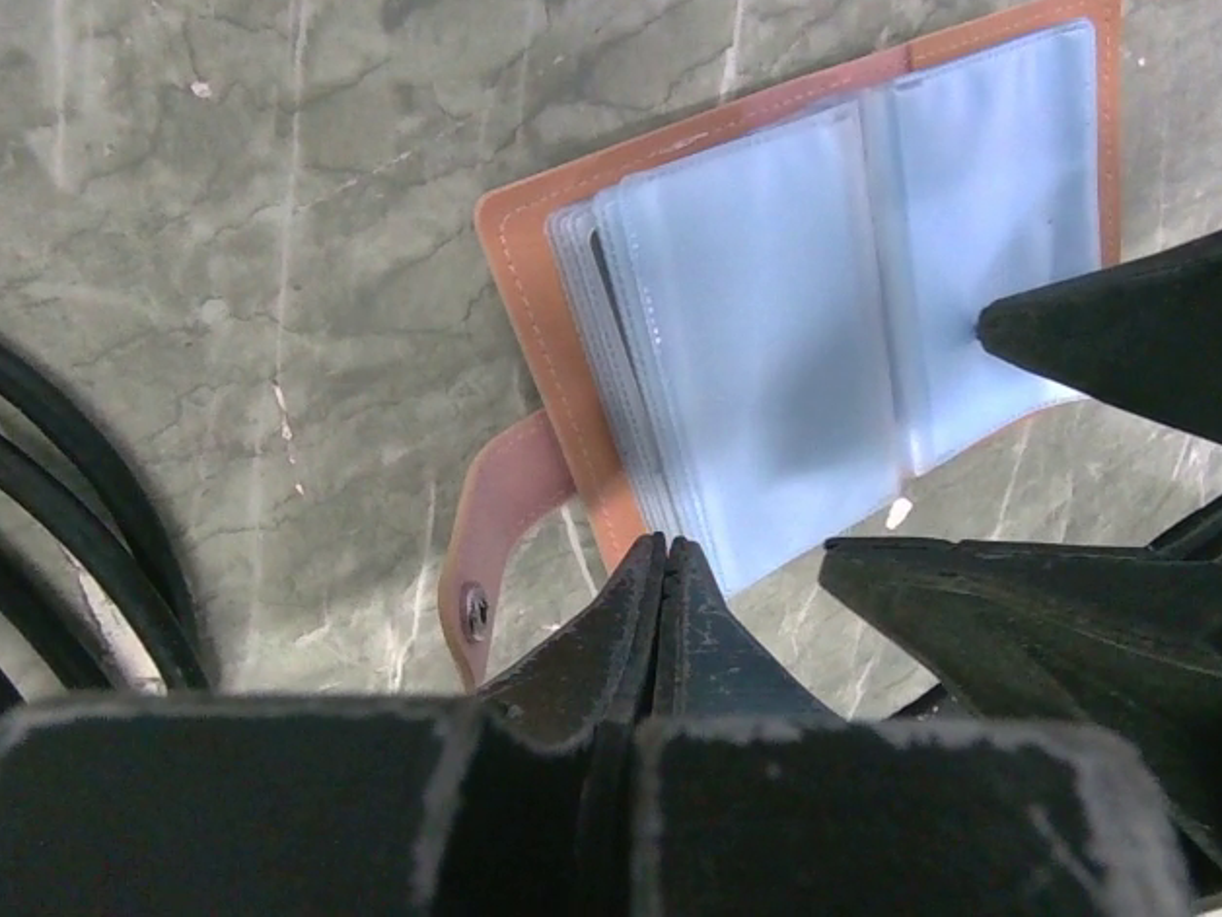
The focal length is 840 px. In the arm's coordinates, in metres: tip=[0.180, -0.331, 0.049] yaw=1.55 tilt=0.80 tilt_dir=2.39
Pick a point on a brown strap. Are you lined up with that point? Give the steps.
Brown strap: pixel (516, 487)
Going straight down, the gripper lands at: (593, 500)
Error right in the image ≈ -0.015 m
Error up in the image ≈ 0.004 m
Image right, in the arm's axes = (cos(yaw), sin(yaw)) = (cos(1.55), sin(1.55)) = (0.021, 1.000)
Image up, in the arm's axes = (-sin(yaw), cos(yaw)) = (-1.000, 0.021)
Move = error right * image right + error up * image up = -0.015 * (0.021, 1.000) + 0.004 * (-1.000, 0.021) = (-0.004, -0.015) m
Target = tip + move = (0.180, -0.331) + (-0.004, -0.015) = (0.176, -0.346) m
Length of the move = sqrt((-0.004)^2 + (-0.015)^2) = 0.016 m
Lined up (within 0.02 m)? 0.016 < 0.02, so yes
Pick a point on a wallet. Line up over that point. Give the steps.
Wallet: pixel (752, 265)
Going straight down, the gripper lands at: (593, 500)
Error right in the image ≈ 0.032 m
Error up in the image ≈ 0.046 m
Image right, in the arm's axes = (cos(yaw), sin(yaw)) = (cos(1.55), sin(1.55)) = (0.021, 1.000)
Image up, in the arm's axes = (-sin(yaw), cos(yaw)) = (-1.000, 0.021)
Move = error right * image right + error up * image up = 0.032 * (0.021, 1.000) + 0.046 * (-1.000, 0.021) = (-0.045, 0.033) m
Target = tip + move = (0.180, -0.331) + (-0.045, 0.033) = (0.135, -0.298) m
Length of the move = sqrt((-0.045)^2 + 0.033^2) = 0.056 m
Lined up before moving (within 0.02 m)? 0.056 >= 0.02, so no
